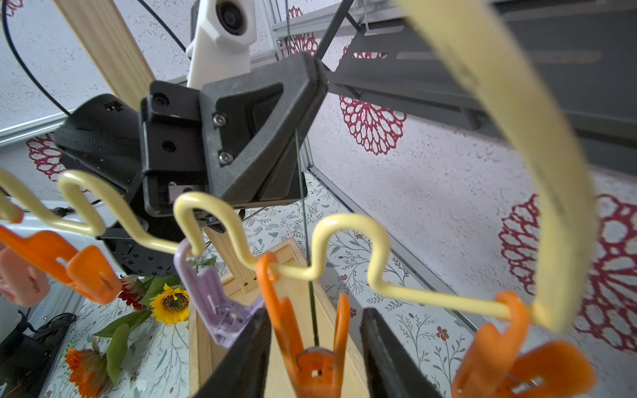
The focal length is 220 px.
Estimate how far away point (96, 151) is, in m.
0.157
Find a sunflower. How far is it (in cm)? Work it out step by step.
Position in the image: (169, 304)
Opposite edges: (169, 324), (170, 287)
Apparent size = √((170 − 169)² + (324 − 287)²) = 37 px
Real size ≈ 7.9 cm
Distance = focal length × real size ÷ apparent size = 220 × 7.9 ÷ 37 = 47.0 cm
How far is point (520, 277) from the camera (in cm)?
30.2
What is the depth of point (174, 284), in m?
0.504
